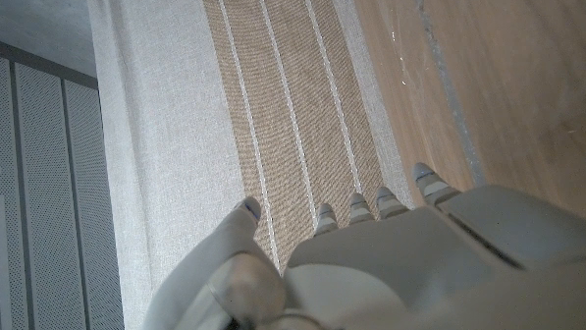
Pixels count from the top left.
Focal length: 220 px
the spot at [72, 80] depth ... 48 inches
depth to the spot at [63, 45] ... 43 inches
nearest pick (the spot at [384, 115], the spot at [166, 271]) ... the spot at [384, 115]
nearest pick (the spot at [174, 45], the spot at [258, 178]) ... the spot at [258, 178]
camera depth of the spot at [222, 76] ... 22 inches
